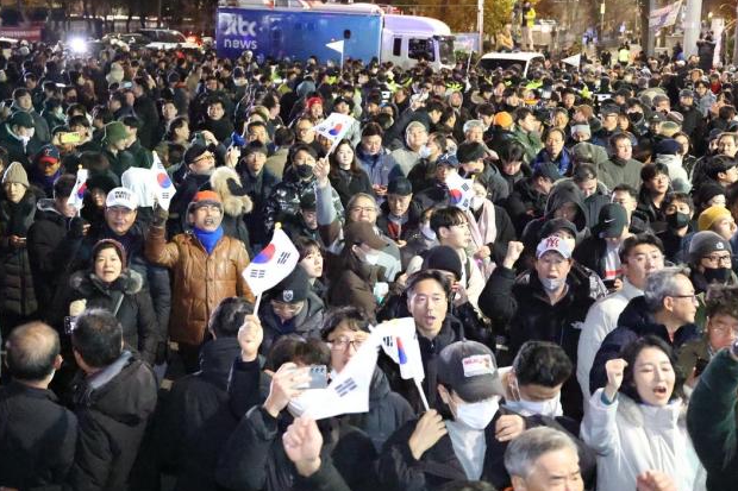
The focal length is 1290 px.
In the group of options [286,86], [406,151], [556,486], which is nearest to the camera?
[556,486]

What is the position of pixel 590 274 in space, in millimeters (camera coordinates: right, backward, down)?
(1220, -7086, 157)

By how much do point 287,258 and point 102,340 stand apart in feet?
4.03

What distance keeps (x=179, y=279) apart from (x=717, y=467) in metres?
4.29

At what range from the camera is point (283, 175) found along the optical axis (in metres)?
9.84

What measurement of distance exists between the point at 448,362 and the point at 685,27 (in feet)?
112

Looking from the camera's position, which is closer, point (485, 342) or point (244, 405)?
point (244, 405)

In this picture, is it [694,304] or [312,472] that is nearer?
[312,472]

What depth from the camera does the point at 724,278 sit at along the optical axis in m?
6.95

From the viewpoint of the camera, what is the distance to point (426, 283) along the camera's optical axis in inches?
238

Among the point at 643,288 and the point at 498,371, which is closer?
the point at 498,371

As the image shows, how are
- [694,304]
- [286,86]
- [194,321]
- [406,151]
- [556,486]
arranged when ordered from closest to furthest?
[556,486], [694,304], [194,321], [406,151], [286,86]

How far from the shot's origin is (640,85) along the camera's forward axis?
2211 cm

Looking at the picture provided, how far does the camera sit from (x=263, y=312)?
21.4 ft

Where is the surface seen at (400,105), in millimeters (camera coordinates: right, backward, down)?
(446, -18220, -1985)

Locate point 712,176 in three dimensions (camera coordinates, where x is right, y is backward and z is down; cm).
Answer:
(276, -1037, -56)

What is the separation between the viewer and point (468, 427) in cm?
463

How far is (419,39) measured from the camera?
35.2 m

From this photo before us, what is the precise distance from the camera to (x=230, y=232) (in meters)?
8.57

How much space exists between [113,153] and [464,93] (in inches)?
397

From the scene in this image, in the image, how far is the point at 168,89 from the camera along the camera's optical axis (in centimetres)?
1978

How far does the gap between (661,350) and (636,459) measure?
42 centimetres

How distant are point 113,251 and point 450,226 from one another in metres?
2.00
